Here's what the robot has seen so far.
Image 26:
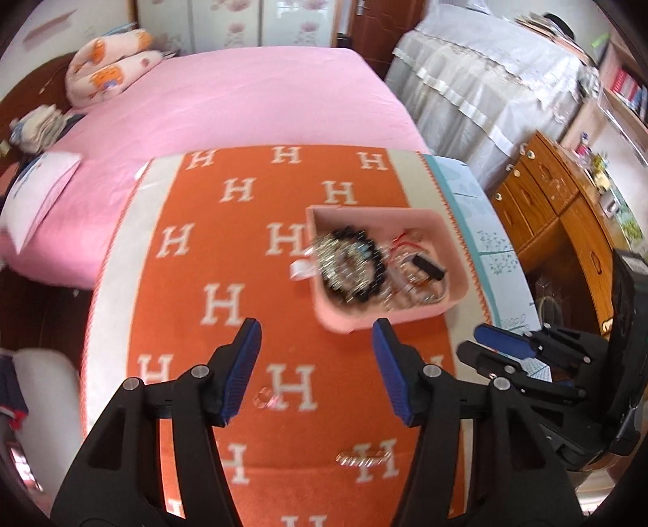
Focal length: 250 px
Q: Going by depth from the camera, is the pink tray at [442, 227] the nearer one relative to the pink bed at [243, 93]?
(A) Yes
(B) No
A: A
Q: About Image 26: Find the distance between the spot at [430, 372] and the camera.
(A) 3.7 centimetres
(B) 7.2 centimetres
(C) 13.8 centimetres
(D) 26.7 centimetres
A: B
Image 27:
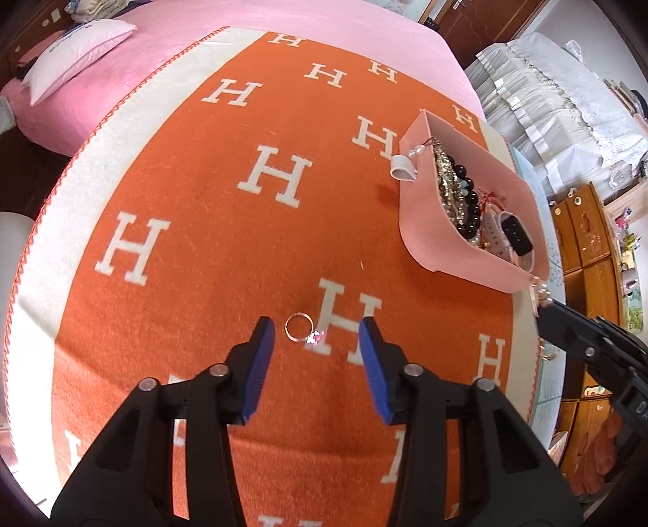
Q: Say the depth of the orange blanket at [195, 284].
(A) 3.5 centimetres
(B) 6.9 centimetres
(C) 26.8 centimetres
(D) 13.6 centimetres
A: D
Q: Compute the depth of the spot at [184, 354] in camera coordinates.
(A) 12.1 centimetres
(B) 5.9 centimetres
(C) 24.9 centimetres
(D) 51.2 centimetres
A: A
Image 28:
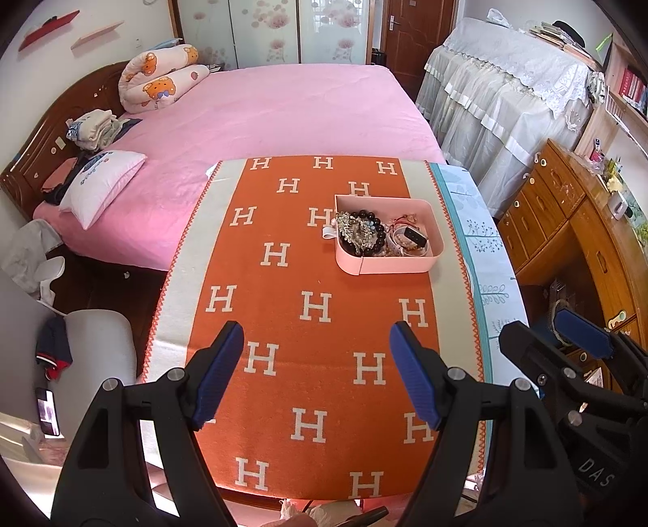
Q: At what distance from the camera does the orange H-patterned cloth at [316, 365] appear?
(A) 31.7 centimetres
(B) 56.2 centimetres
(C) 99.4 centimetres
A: A
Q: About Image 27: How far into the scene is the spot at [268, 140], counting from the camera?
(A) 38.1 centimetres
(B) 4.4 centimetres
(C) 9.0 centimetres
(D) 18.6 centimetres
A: D
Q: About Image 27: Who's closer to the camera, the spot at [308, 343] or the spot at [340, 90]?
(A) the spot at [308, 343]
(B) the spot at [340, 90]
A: A
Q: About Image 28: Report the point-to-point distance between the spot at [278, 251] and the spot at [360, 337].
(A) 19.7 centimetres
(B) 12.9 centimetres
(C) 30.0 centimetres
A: A
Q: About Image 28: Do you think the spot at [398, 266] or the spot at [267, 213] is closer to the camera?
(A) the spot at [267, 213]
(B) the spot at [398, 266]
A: B
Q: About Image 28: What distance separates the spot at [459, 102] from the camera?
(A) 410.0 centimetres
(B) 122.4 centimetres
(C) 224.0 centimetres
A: B
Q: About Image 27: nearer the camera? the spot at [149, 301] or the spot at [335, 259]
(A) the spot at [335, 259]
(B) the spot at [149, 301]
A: B
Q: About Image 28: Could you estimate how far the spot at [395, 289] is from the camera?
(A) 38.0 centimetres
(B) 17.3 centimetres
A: A
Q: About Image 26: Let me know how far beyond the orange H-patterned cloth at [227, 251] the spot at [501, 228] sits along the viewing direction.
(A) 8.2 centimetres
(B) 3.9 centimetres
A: A
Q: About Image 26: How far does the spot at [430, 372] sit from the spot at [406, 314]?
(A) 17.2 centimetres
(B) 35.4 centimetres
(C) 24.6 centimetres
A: A
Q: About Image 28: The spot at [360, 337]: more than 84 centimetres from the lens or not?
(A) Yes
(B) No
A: B
